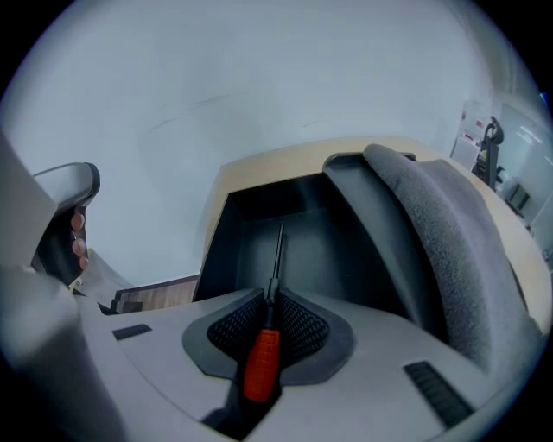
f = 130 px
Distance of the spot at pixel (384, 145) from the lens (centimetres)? 32.8 cm.
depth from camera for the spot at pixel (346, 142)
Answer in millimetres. About 369 mm.
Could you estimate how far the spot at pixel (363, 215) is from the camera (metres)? About 0.092 m from the camera.
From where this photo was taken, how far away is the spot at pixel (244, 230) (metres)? Looks like 0.181 m.
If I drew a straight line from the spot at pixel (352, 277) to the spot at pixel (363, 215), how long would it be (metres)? Around 0.067 m, point to point.
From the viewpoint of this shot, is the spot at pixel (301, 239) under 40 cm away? yes
